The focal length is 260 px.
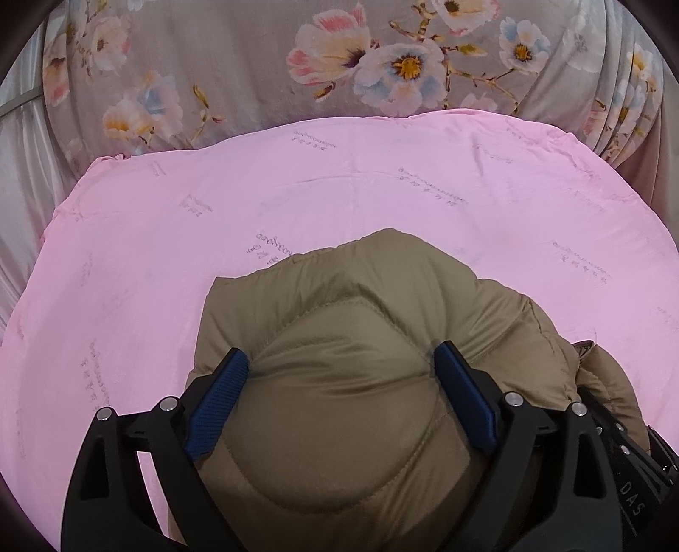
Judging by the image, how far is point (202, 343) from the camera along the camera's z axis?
12.1cm

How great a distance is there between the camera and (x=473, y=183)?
32.4 centimetres

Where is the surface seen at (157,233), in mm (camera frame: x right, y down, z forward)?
(-269, -62, 313)

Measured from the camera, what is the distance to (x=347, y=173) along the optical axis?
1.182 feet

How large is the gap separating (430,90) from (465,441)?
653 mm

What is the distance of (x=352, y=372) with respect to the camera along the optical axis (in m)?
0.095

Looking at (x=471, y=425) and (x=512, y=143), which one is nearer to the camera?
(x=471, y=425)

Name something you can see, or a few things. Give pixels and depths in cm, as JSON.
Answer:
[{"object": "sheet", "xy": [382, 191], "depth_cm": 32.4}, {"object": "jacket", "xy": [360, 425], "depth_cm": 8.4}]

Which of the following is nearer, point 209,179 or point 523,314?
point 523,314

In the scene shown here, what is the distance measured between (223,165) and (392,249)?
1.422ft

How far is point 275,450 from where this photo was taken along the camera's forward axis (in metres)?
0.081

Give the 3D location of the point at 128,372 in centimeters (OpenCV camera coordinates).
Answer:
(-18.2, 8.4, 15.8)

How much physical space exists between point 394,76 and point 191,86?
453mm

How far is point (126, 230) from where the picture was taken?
0.317 m

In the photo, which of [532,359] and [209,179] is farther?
[209,179]

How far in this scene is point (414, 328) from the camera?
10.9 cm

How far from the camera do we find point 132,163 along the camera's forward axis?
45.3 centimetres

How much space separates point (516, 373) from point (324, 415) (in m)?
0.085
